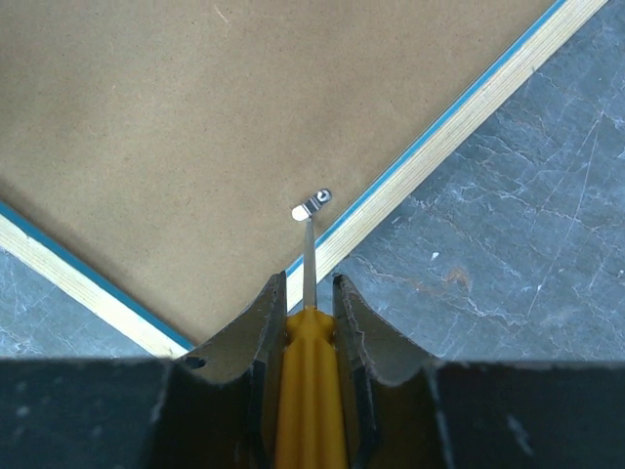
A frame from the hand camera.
Input: depth from camera for the surface at (378, 321)
Measure in centimeters. Just the number.
Output: 9.8
Input: Measure how far the surface at (199, 36) and the surface at (530, 90) are from each other. Measure in centimeters. Just the number.
Output: 17.1
Input: please estimate depth for the surface at (478, 319)
Measure in centimeters. Just the number.
Output: 26.2
Input: Report the depth value at the surface at (199, 36). Measure in centimeters. Just the number.
Output: 19.4
Input: Checking: how far is the surface at (530, 90) from my camera right now, in centimeters? Just the number.
Output: 22.2
Input: How far into the scene is the surface at (340, 370), counting from the camera, in centimeters? Just the number.
Output: 9.6
